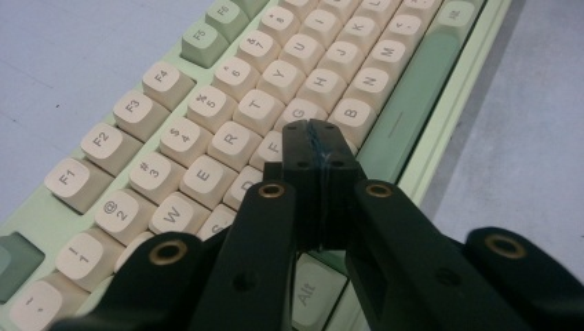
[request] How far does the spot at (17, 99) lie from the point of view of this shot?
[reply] 0.200m
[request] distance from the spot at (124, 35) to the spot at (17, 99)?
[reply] 0.083m
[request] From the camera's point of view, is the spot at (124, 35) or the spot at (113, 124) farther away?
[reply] the spot at (124, 35)
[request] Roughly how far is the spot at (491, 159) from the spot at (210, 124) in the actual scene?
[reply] 0.127m
